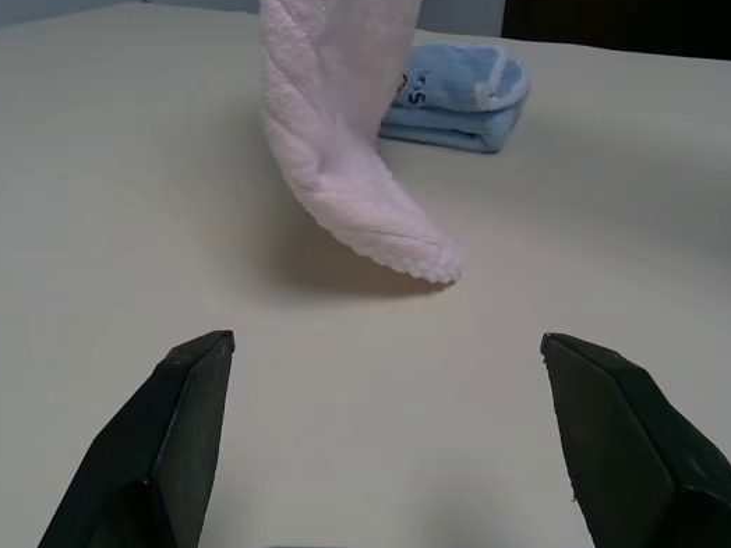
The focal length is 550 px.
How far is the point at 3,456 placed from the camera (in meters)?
0.186

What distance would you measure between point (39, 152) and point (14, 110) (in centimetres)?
14.1

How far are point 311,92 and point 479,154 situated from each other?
0.239 metres

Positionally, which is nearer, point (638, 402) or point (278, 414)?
point (638, 402)

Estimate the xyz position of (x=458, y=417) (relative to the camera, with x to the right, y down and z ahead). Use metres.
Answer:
(0.034, 0.053, 0.203)

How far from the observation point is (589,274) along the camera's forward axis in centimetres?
28.6

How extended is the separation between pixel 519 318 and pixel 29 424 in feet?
0.682

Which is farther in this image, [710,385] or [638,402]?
[710,385]

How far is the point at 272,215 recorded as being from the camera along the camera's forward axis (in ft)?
1.120

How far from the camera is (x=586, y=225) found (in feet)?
1.079

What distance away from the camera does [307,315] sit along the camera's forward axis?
0.256 meters

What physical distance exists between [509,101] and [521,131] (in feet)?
0.140

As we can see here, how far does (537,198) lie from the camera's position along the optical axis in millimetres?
360

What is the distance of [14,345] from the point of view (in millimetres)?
237

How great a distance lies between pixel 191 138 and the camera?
0.462 m

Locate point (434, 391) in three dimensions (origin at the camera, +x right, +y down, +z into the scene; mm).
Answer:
(27, 46, 214)

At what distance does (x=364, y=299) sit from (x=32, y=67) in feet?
2.146

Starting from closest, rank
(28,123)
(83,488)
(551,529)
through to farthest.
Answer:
(83,488), (551,529), (28,123)

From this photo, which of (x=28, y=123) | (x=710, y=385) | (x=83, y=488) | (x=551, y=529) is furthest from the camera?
(x=28, y=123)

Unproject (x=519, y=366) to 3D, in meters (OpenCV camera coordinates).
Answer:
(0.063, 0.038, 0.226)

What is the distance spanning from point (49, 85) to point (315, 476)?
61.7 centimetres

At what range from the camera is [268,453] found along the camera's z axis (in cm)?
18.8

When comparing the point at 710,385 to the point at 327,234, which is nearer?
the point at 710,385
